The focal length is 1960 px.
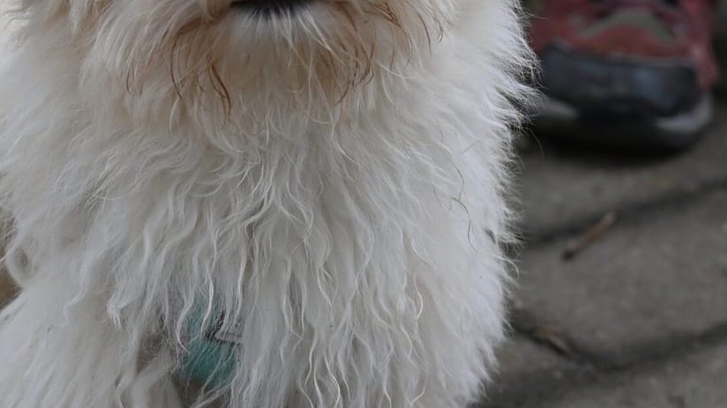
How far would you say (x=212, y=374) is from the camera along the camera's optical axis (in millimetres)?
2151

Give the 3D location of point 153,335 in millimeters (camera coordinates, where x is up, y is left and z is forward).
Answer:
(-143, 227, 2124)

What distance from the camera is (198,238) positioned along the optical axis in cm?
209

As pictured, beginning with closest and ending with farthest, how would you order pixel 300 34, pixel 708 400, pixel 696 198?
pixel 300 34 < pixel 708 400 < pixel 696 198

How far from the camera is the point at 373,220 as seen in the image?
2.13 m

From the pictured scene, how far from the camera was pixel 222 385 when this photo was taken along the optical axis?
2.16 m

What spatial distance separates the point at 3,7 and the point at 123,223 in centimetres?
38

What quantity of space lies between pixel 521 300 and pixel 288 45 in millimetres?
1207

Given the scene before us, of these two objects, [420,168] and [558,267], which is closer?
[420,168]

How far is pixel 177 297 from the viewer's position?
210 cm

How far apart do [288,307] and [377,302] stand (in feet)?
0.33

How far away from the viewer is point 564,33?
3546 mm

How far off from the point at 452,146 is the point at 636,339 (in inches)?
35.3

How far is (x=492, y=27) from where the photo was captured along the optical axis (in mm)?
2200

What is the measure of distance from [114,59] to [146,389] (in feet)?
1.22

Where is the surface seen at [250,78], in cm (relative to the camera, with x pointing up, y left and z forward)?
(13, 12, 201)

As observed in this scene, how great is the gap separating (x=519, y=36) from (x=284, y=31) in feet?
1.28

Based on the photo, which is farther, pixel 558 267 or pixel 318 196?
pixel 558 267

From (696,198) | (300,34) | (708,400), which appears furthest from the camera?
(696,198)

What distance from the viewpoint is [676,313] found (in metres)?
3.04

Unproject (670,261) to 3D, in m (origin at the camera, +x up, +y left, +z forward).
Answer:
(-0.09, -0.49, 3.19)

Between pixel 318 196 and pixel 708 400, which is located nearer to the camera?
pixel 318 196

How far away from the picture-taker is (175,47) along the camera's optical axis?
198cm
